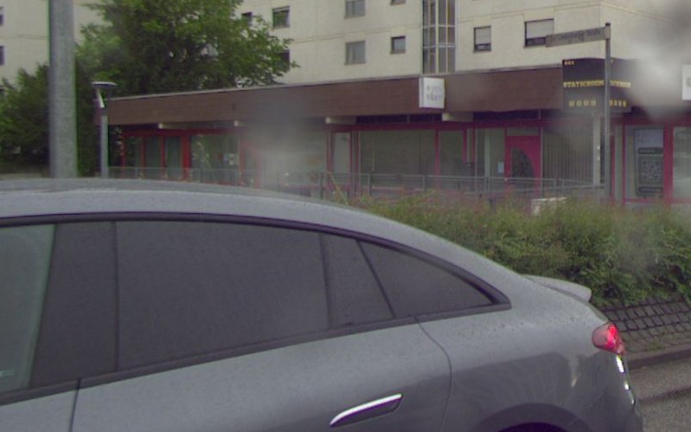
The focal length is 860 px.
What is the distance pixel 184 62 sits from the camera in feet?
138

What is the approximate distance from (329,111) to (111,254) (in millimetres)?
25998

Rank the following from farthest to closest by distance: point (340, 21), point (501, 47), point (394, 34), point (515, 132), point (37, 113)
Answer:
point (37, 113), point (340, 21), point (394, 34), point (501, 47), point (515, 132)

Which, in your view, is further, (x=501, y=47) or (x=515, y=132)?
(x=501, y=47)

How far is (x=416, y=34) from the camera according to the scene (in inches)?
1875

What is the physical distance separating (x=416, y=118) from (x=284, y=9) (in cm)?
3319

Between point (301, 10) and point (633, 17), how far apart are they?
22.4 metres

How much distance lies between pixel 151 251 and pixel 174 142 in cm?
3632

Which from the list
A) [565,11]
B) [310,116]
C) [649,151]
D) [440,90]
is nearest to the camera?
[649,151]

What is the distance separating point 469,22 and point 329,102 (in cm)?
1906

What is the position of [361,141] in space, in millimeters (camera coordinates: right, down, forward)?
(571, -2386, 28992)

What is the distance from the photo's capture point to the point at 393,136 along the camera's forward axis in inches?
1099

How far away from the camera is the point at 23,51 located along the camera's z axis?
64049 mm

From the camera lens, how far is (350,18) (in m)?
51.6

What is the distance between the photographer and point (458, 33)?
148 ft

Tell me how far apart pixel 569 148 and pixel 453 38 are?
25524 millimetres

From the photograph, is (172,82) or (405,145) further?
(172,82)

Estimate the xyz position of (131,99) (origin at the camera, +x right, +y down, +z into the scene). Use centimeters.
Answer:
(-861, -464, 3736)

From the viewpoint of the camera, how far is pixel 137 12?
1644 inches

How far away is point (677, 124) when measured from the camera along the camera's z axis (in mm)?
20473

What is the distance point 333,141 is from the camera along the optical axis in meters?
30.1

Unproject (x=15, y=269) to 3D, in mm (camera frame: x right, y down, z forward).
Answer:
(-813, 126, 2352)

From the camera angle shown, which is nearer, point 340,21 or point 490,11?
point 490,11
